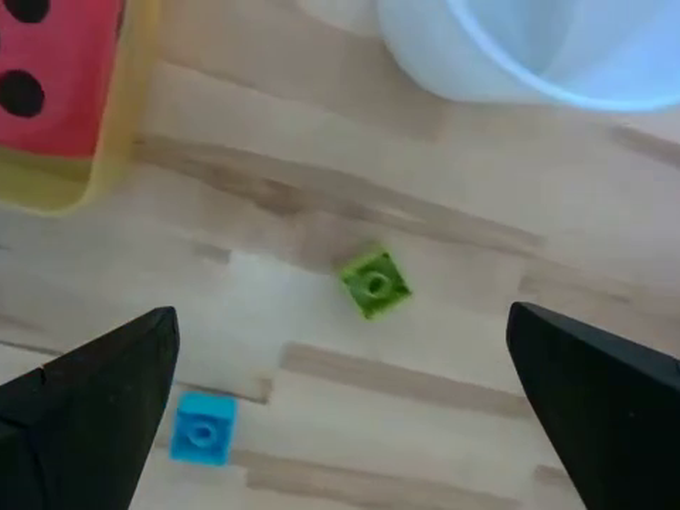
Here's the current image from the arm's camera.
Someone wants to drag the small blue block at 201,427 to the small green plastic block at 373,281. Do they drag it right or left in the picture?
Right.
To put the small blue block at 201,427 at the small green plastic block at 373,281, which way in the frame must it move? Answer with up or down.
Up.
